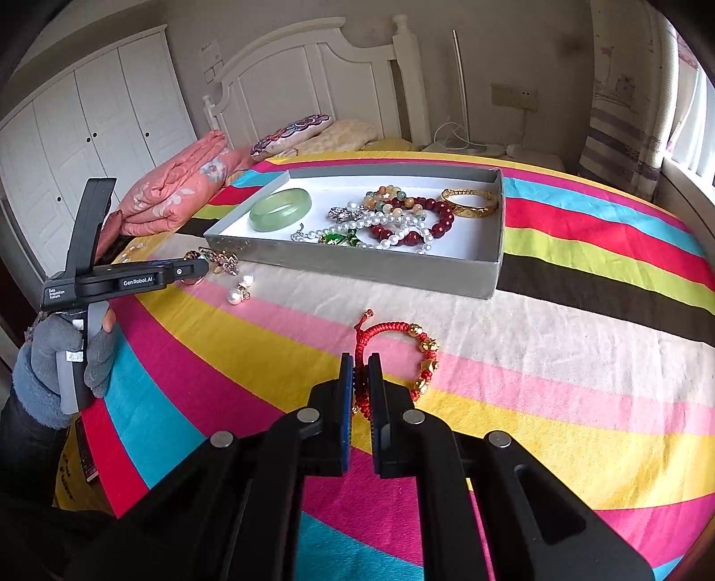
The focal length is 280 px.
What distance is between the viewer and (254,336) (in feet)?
0.625

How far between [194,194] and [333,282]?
42.46 inches

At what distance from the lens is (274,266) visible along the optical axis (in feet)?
0.815

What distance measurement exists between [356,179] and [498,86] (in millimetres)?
849

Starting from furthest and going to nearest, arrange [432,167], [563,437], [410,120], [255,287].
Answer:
[410,120] → [432,167] → [255,287] → [563,437]

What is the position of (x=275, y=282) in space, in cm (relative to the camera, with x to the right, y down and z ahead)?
(-7.3, -1.2, 23.1)

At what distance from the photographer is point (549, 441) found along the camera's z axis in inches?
3.91

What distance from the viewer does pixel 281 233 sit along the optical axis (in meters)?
0.286

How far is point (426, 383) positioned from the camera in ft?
0.456

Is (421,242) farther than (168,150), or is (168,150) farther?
(168,150)

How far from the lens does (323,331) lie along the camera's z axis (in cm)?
18.2

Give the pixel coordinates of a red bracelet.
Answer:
(402, 353)

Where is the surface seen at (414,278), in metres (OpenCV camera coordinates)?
(0.037, -0.012, 0.185)

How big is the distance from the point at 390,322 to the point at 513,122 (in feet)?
3.352

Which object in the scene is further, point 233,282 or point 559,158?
point 559,158

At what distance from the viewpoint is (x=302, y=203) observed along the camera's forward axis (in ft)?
0.967

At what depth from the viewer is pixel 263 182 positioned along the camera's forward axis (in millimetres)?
461

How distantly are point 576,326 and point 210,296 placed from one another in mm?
303
